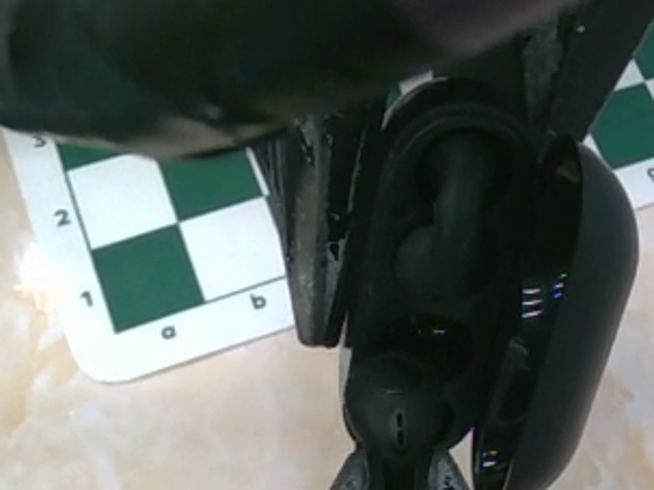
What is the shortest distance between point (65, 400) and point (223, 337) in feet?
0.211

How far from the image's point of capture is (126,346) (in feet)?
1.232

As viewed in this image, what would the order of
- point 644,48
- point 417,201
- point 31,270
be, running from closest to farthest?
1. point 417,201
2. point 31,270
3. point 644,48

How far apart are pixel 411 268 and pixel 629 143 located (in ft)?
1.015

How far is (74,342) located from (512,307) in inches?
10.59

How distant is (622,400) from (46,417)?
0.229m

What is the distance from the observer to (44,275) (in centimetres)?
38.7

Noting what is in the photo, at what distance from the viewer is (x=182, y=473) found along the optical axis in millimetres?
357

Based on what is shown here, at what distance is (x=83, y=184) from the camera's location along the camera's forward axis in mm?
402

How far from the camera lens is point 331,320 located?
0.524 ft

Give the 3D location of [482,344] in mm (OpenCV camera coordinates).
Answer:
(24, 16, 143)

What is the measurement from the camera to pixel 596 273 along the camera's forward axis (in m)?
0.130

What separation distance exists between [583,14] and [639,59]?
321 millimetres

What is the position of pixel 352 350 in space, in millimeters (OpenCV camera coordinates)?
(4, 17, 151)

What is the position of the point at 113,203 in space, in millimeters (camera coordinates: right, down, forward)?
(-87, -16, 399)

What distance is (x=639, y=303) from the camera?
15.36 inches

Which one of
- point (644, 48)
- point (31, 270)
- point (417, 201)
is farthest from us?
point (644, 48)

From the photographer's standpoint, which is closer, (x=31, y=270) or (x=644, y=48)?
(x=31, y=270)

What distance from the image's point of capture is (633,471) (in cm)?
36.1

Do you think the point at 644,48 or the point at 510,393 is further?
the point at 644,48

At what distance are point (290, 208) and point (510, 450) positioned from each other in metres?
0.056

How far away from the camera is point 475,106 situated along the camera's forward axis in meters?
0.134

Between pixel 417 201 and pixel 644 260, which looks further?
pixel 644 260
